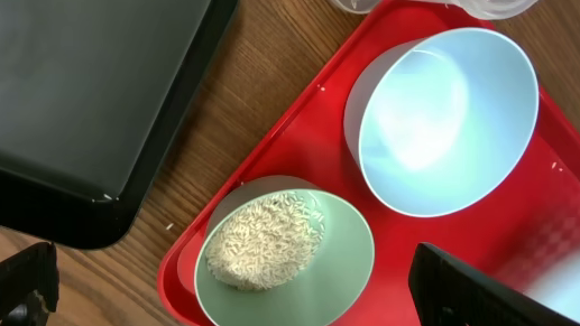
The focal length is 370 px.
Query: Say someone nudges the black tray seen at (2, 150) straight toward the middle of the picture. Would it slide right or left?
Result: right
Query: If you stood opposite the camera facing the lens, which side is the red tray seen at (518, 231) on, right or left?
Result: left
